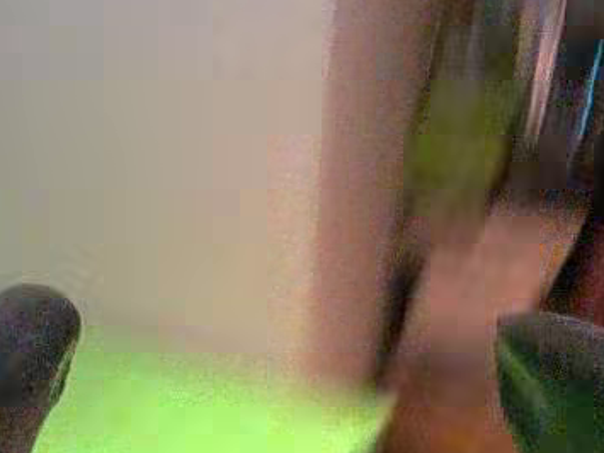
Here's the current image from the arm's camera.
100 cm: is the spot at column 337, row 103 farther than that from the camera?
No
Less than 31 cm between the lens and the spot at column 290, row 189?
No
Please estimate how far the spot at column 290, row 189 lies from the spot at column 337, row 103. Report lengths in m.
About 0.079 m, straight-line.
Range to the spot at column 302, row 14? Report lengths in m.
The spot at column 302, row 14 sits about 0.487 m away.
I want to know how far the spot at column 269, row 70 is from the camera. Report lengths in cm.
50.9 cm.
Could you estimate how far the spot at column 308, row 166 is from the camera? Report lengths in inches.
It's 21.1 in away.
